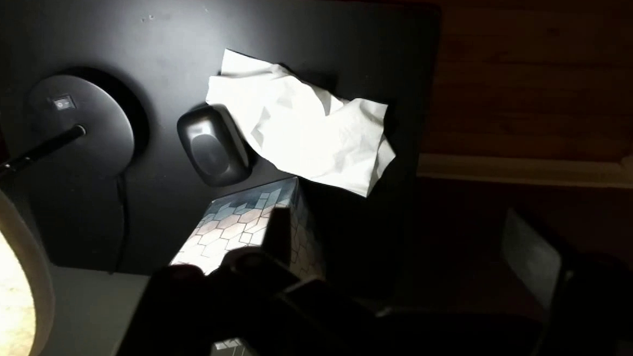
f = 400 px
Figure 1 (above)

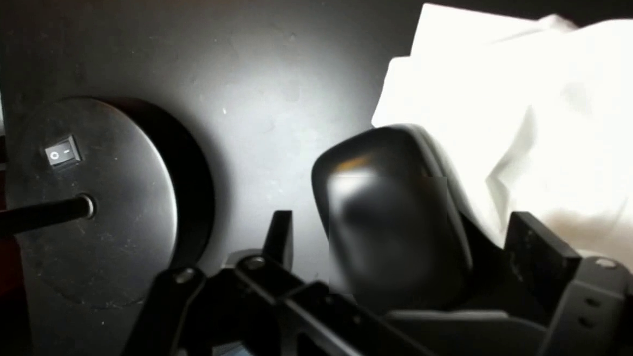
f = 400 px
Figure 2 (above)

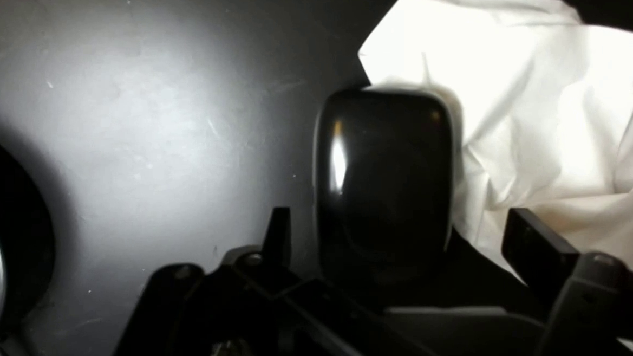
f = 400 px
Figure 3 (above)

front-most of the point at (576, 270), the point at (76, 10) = the point at (576, 270)
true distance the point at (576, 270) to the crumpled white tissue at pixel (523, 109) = 87 mm
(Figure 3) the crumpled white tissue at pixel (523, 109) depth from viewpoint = 175 mm
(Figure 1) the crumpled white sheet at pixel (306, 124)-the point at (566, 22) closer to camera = the crumpled white sheet at pixel (306, 124)
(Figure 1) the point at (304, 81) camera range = 397 mm
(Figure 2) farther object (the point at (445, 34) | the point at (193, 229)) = the point at (193, 229)
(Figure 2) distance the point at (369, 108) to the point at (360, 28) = 38 mm
